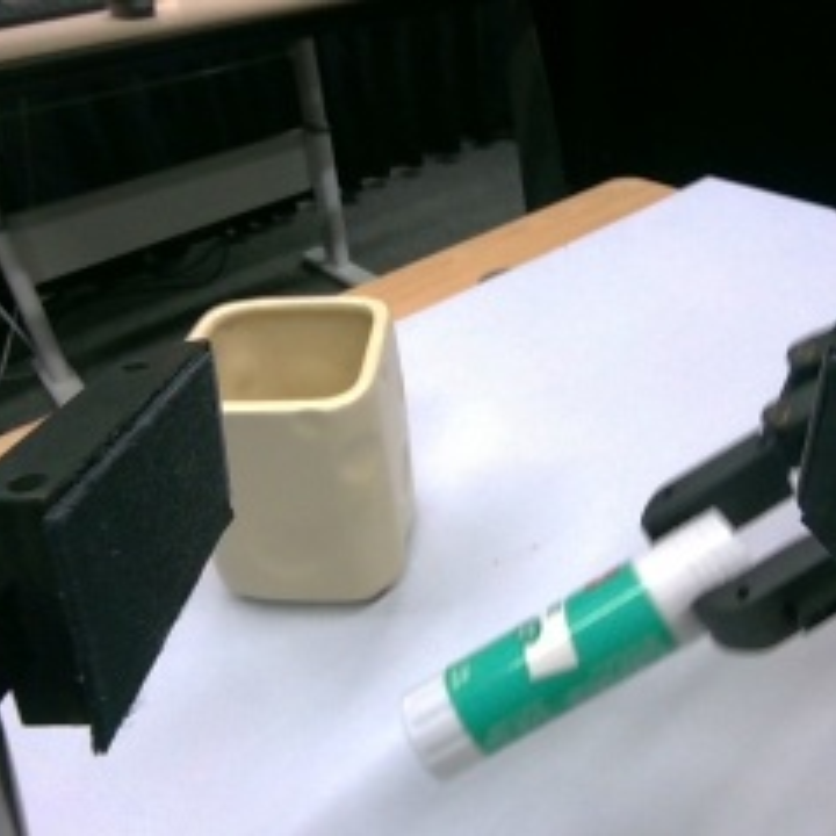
grip width for the glue stick located at 586,639 - 22 millimetres.
the glue stick located at 586,639 size along longest axis - 92 millimetres.
